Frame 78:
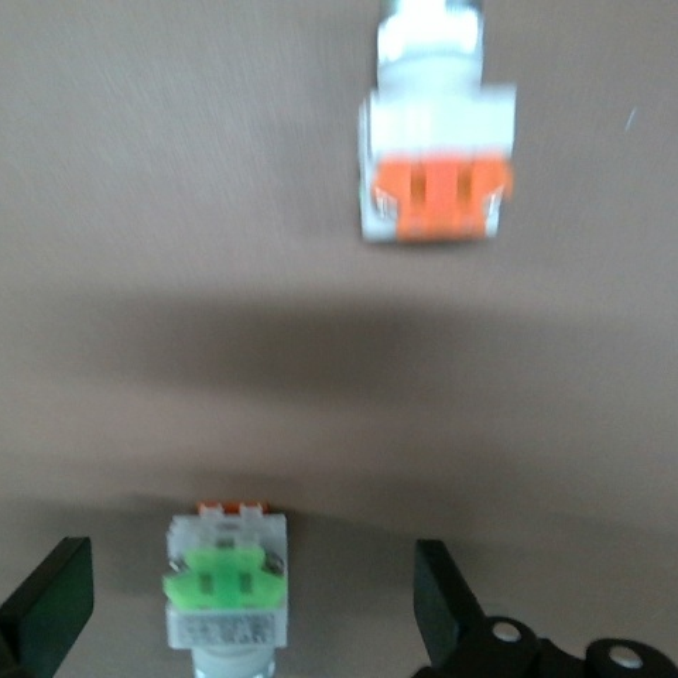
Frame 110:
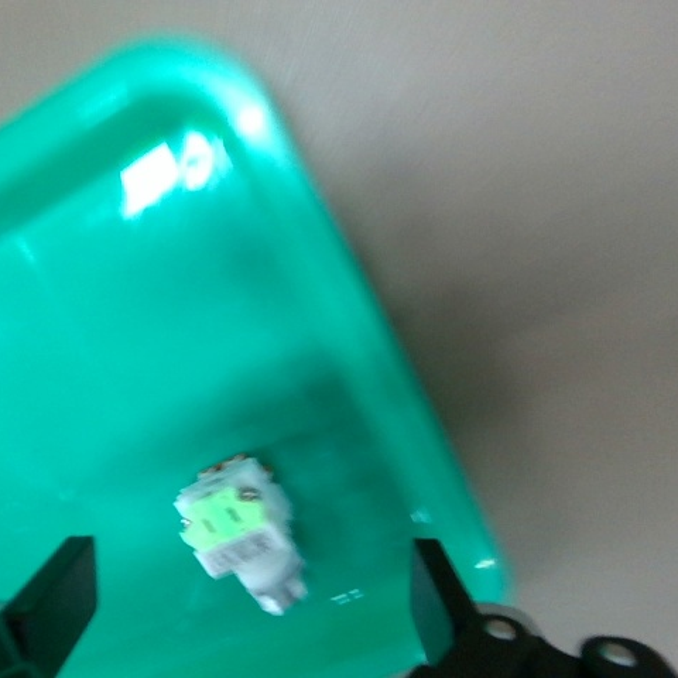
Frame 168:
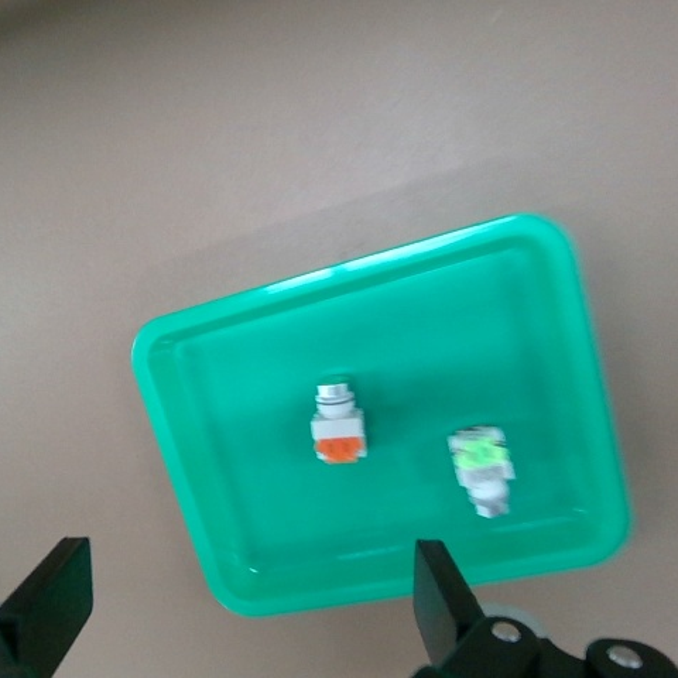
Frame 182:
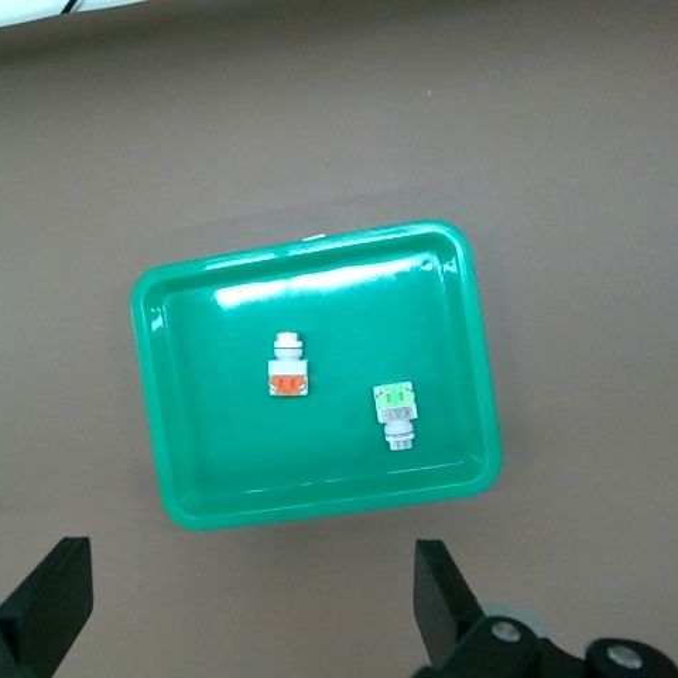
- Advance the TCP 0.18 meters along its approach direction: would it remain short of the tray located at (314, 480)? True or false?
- True
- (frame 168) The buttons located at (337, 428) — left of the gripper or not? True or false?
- False
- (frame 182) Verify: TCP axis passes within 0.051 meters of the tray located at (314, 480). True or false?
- False
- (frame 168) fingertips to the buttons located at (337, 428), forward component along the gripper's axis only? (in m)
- Approx. 0.242 meters
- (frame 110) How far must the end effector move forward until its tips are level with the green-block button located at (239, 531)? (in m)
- Approx. 0.051 meters
